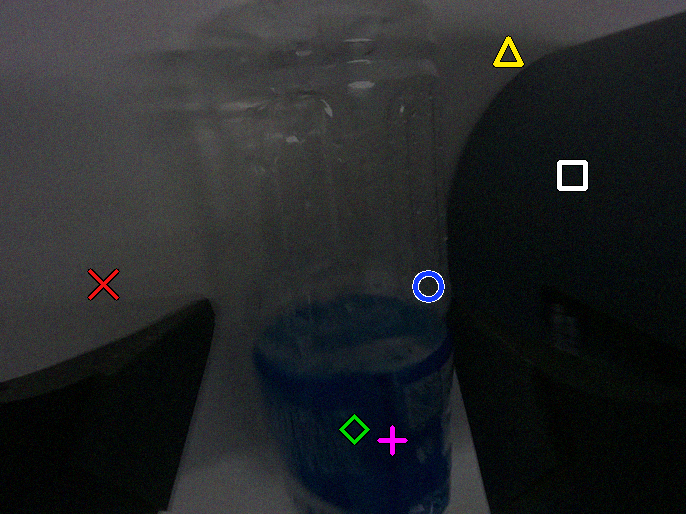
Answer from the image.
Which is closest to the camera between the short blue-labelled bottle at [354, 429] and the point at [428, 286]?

the short blue-labelled bottle at [354, 429]

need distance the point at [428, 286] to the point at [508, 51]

107mm

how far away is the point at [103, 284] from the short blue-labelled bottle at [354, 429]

93mm

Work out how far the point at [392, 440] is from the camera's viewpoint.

121mm

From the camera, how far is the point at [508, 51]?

178mm

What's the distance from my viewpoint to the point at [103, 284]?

136mm

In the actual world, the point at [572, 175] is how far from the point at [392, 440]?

95mm

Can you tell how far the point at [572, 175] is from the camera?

125mm

